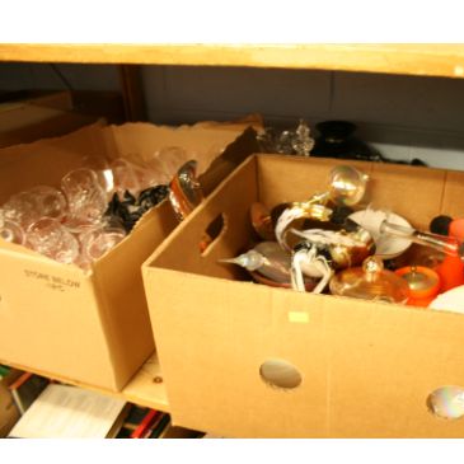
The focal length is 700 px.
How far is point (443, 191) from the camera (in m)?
1.017
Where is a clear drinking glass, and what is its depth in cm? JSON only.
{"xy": [52, 240], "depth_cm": 99.3}
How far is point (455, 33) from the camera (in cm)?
70.3
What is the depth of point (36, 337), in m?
0.940
